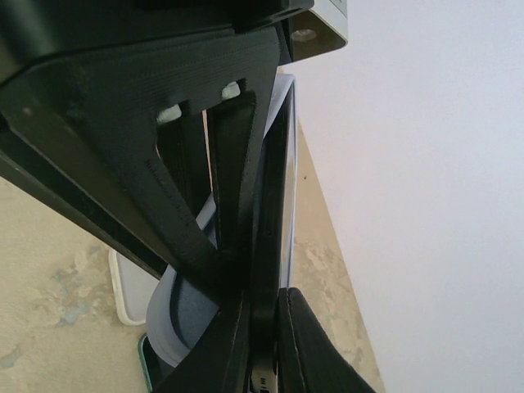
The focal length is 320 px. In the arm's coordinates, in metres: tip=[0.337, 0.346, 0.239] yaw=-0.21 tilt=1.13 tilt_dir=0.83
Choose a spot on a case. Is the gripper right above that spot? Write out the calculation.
Case: pixel (184, 319)
Spot straight below the gripper: (43, 324)
Gap right in the picture ≈ -0.020 m (measured in the arm's xy plane; from this camera angle, the point appears right of the landing spot)
Gap up in the picture ≈ -0.004 m
Picture right, in the arm's axes = (cos(yaw), sin(yaw)) = (cos(-0.21), sin(-0.21)) = (0.978, -0.208)
Picture up, in the arm's axes = (-sin(yaw), cos(yaw)) = (0.208, 0.978)
Move = gap right * picture right + gap up * picture up = -0.020 * (0.978, -0.208) + (-0.004) * (0.208, 0.978) = (-0.020, 0.000) m
New position = tip + move = (0.337, 0.346) + (-0.020, 0.000) = (0.317, 0.346) m
Length of the move = sqrt((-0.020)^2 + 0.000^2) = 0.02000 m
Lined up (within 0.02 m)? 0.02000 >= 0.02, so no
